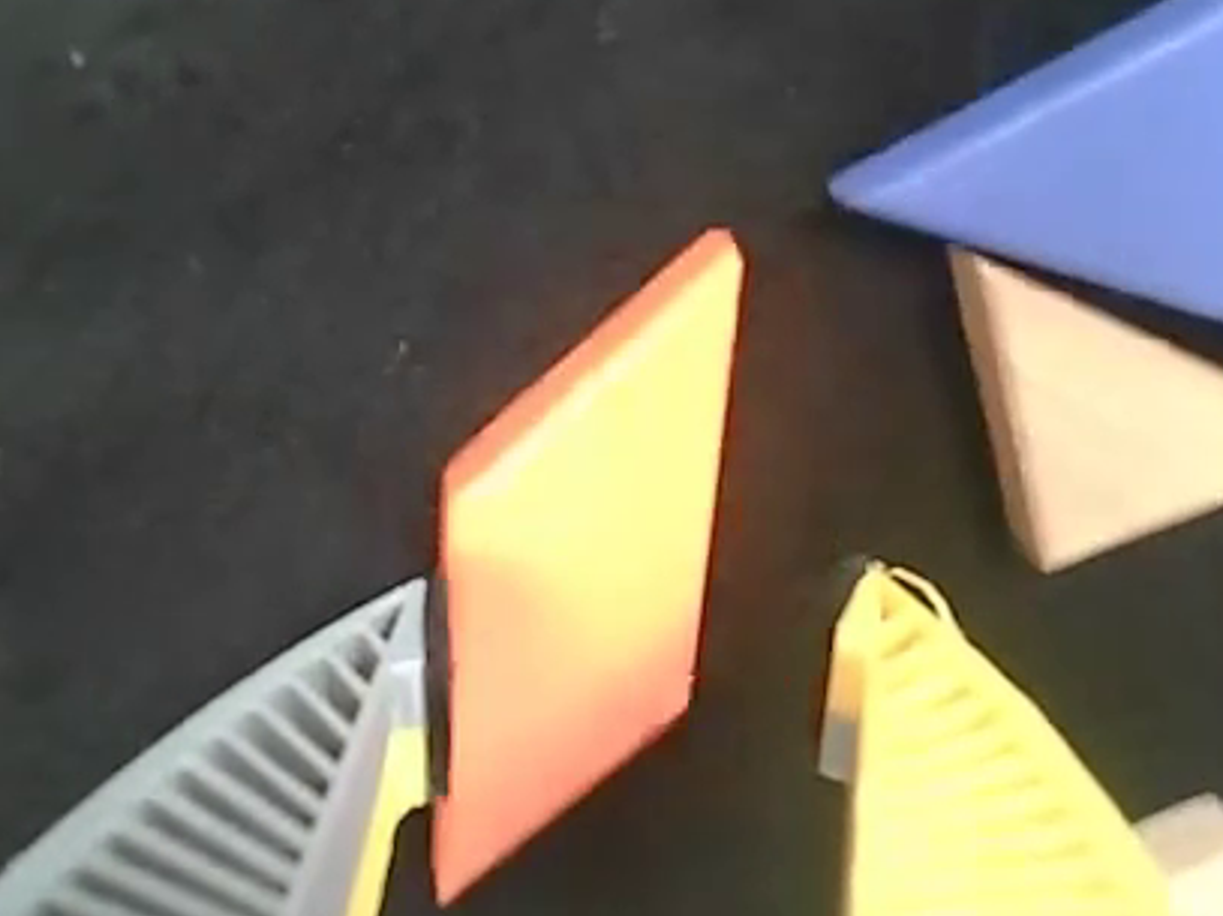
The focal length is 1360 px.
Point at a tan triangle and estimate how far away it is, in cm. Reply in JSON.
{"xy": [1116, 421], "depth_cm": 13.1}
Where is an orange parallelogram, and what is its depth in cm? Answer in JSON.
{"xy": [590, 560], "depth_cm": 13.2}
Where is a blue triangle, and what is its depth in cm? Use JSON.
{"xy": [1206, 163], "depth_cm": 12.3}
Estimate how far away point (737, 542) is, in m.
0.139
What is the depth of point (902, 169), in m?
0.120
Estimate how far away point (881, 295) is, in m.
0.131
